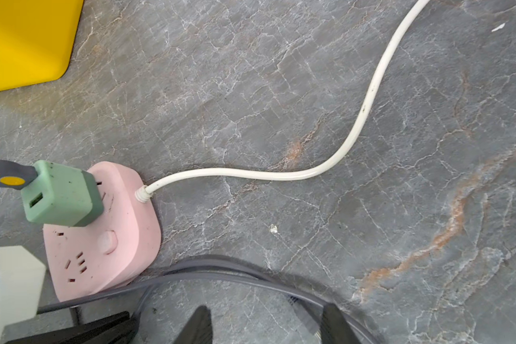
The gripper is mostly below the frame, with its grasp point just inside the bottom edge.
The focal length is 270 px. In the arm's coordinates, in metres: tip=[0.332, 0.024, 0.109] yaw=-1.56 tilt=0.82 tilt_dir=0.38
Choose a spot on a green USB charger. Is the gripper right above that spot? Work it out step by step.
Green USB charger: at (60, 200)
Spot straight below the gripper: (314, 291)
Offset right in the image ≈ -0.164 m
Offset up in the image ≈ 0.056 m
Image right, in the arm's axes = (cos(yaw), sin(yaw)) = (cos(-1.56), sin(-1.56)) = (0.011, -1.000)
Image up, in the arm's axes = (-sin(yaw), cos(yaw)) = (1.000, 0.011)
Move = offset right × image right + offset up × image up = -0.164 × (0.011, -1.000) + 0.056 × (1.000, 0.011) = (0.054, 0.165) m
New position = tip + move = (0.332, 0.024) + (0.054, 0.165) = (0.386, 0.189) m
Length of the move = √(0.054² + 0.165²) = 0.174 m
Lined up (within 0.02 m)? 0.174 ≥ 0.02, so no
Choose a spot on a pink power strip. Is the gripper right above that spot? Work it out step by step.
Pink power strip: at (139, 227)
Spot straight below the gripper: (314, 291)
Offset right in the image ≈ -0.130 m
Offset up in the image ≈ 0.040 m
Image right, in the arm's axes = (cos(yaw), sin(yaw)) = (cos(-1.56), sin(-1.56)) = (0.011, -1.000)
Image up, in the arm's axes = (-sin(yaw), cos(yaw)) = (1.000, 0.011)
Move = offset right × image right + offset up × image up = -0.130 × (0.011, -1.000) + 0.040 × (1.000, 0.011) = (0.039, 0.130) m
New position = tip + move = (0.332, 0.024) + (0.039, 0.130) = (0.371, 0.154) m
Length of the move = √(0.039² + 0.130²) = 0.136 m
Lined up (within 0.02 m)? 0.136 ≥ 0.02, so no
